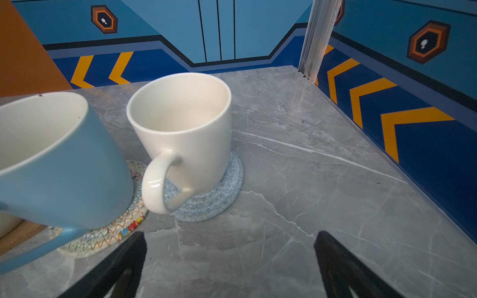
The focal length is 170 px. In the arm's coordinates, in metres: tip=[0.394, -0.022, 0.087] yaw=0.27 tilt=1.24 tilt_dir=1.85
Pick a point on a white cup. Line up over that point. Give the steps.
White cup: pixel (185, 134)
Going straight down, the gripper lands at: (233, 269)
Error right in the picture ≈ -0.028 m
Error up in the picture ≈ 0.052 m
Picture right, in the arm's axes = (cos(yaw), sin(yaw)) = (cos(0.27), sin(0.27)) = (0.964, 0.267)
Picture up, in the arm's axes = (-sin(yaw), cos(yaw)) = (-0.267, 0.964)
Move = error right · picture right + error up · picture up = -0.028 · (0.964, 0.267) + 0.052 · (-0.267, 0.964) = (-0.041, 0.043) m
Goal = tip + move = (0.394, -0.022) + (-0.041, 0.043) = (0.353, 0.021) m
Length of the move = √((-0.041)² + 0.043²) = 0.059 m
Lined up before the move (within 0.02 m)? 0.059 ≥ 0.02, so no
